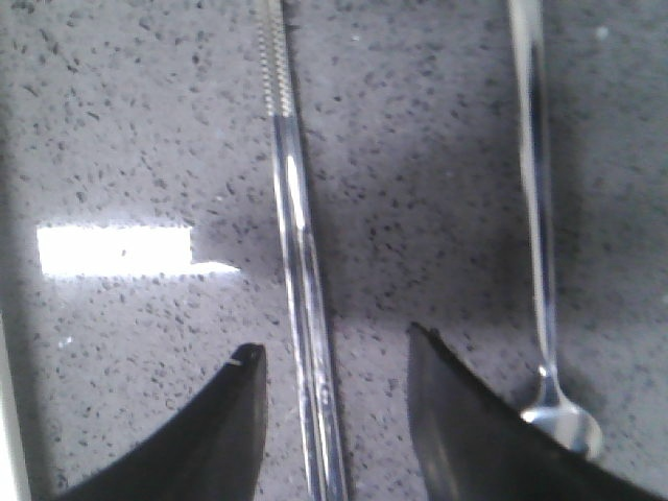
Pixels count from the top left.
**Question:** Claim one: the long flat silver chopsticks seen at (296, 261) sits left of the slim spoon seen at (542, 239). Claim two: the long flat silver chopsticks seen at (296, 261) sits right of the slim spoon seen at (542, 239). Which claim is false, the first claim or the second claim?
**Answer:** the second claim

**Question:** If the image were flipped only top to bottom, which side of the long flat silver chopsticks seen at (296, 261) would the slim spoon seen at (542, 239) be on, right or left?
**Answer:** right

